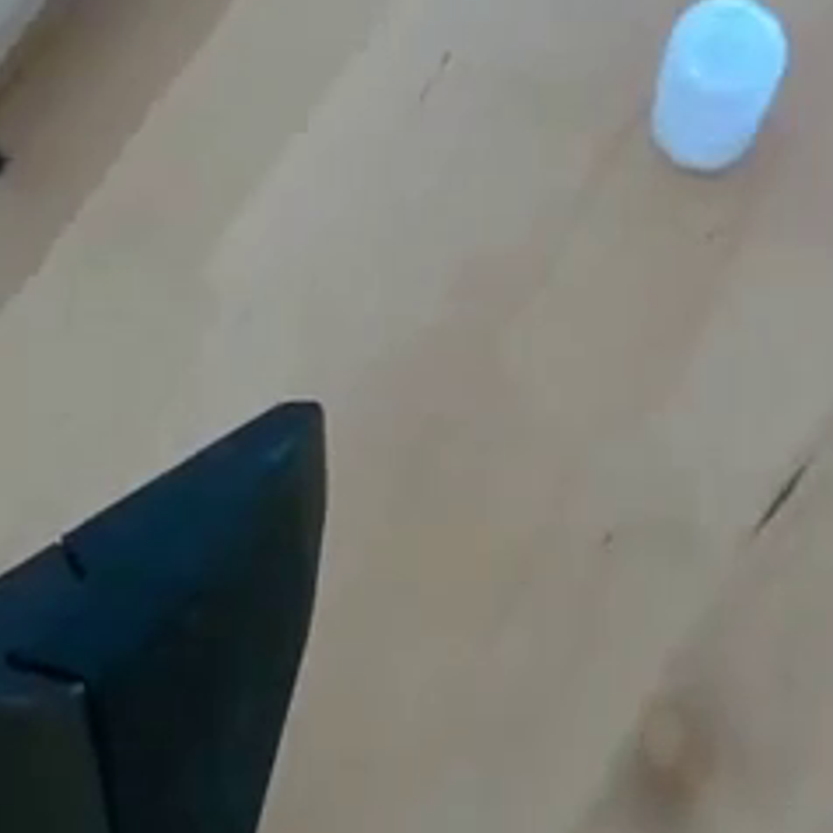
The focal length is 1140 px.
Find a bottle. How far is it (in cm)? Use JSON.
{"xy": [722, 78], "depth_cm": 30.8}
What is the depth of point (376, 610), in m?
0.340
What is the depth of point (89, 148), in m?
0.381
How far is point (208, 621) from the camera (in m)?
0.076
